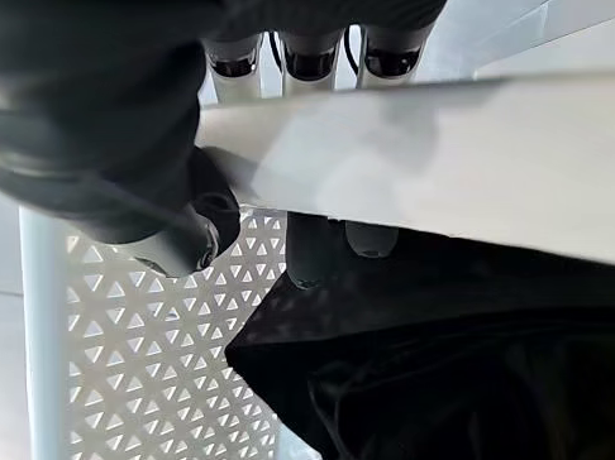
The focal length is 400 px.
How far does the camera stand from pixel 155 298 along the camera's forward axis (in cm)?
17.7

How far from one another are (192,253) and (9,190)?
0.127 feet

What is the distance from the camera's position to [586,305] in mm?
121

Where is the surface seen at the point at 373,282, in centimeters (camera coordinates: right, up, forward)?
(2.3, -1.9, 14.3)

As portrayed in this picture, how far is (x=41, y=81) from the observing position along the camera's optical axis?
1.80 inches

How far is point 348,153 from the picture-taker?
0.089m

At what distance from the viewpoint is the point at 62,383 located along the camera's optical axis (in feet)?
0.494

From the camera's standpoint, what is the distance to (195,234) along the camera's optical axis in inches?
3.41

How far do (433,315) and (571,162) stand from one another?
7.3 centimetres

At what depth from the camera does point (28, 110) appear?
4.7cm

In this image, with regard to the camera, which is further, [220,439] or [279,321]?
[220,439]

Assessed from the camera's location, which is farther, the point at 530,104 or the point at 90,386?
the point at 90,386

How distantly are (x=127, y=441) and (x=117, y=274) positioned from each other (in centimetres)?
8.8

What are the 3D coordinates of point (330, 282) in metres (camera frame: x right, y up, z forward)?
(0.009, -0.020, 0.147)

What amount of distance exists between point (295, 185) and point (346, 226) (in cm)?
2.2

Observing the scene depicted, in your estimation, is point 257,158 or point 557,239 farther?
point 257,158

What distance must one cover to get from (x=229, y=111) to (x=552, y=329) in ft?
0.370

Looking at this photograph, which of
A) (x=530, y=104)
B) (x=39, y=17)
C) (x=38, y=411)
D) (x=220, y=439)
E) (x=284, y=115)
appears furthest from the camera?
(x=220, y=439)

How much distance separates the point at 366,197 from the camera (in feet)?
0.298

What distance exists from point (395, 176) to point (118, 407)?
16.7cm

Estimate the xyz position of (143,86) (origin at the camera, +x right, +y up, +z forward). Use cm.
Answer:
(-2.1, 1.9, 5.3)

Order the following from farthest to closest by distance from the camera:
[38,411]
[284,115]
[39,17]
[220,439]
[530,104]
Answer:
1. [220,439]
2. [38,411]
3. [284,115]
4. [530,104]
5. [39,17]

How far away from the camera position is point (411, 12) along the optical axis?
84 millimetres
